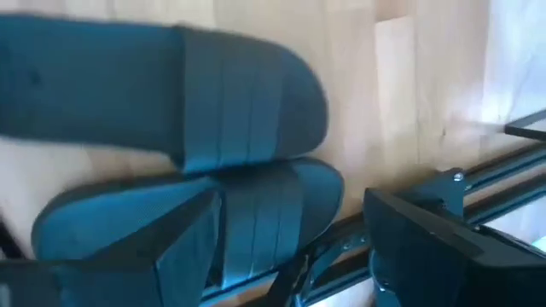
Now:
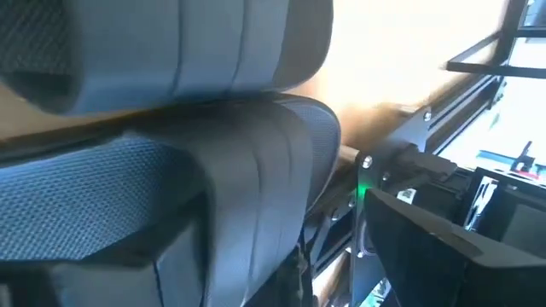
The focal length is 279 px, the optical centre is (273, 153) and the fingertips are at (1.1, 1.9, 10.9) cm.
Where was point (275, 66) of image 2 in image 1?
[275, 144]
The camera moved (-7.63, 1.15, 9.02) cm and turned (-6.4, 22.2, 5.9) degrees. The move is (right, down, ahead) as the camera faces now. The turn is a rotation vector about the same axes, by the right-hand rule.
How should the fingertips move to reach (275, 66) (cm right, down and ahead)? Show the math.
In image 1: (275, 144)
Lens distortion: small
With the camera's turn undone = (275, 144) rotated by (6.4, -22.2, -5.9) degrees = (158, 116)
Shift in x = 158 - 275 = -117 px
Pixels from centre = 158 - 273 = -115 px
Depth = (focal length * move right - pixels from centre * move ahead) / shift = (279 * (-7.63) - (-115) * 9.02) / (-117) = (-2128.77 - (-1037.3)) / (-117) = -1091.47 / (-117) = 9.3 cm
Right of the camera = (x - centre x) * depth / focal length = (275 - 273) * 9.3 / 279 = 0.1 cm
Down from the camera = (y - centre y) * depth / focal length = (66 - 153) * 9.3 / 279 = -2.9 cm
From the fingertips = (right, down, depth) - fingertips = (0.1, -2.9, 9.3) - (1.1, 1.9, 10.9) = (-1.0, -4.8, -1.6) cm
Would the fingertips close on that exact spot? no
